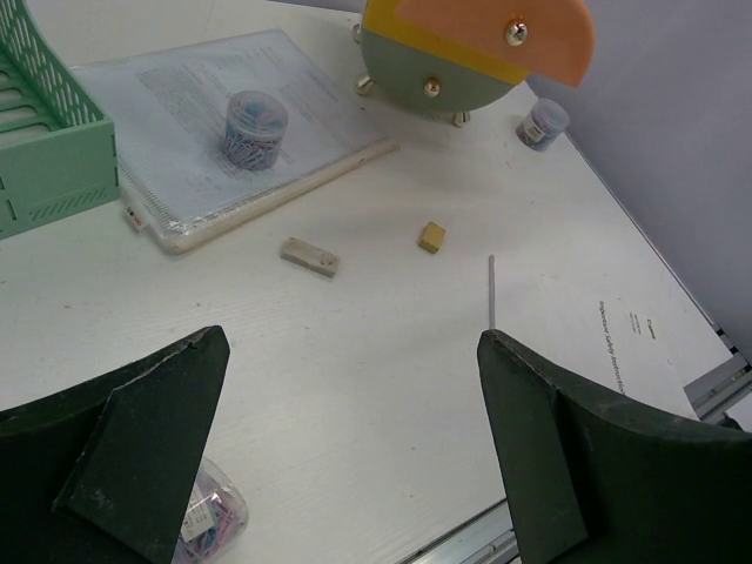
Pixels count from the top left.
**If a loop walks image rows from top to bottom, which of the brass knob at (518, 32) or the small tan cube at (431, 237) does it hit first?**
the brass knob

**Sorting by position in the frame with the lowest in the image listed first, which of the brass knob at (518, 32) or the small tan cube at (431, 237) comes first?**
the small tan cube

